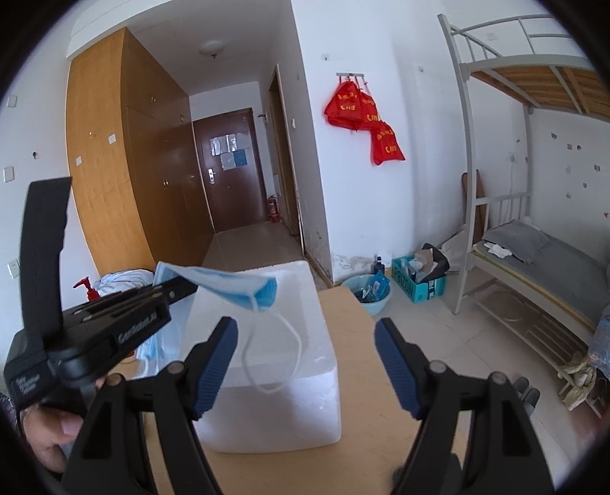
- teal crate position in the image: (417, 281)
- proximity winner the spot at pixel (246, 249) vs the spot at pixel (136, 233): The spot at pixel (136, 233)
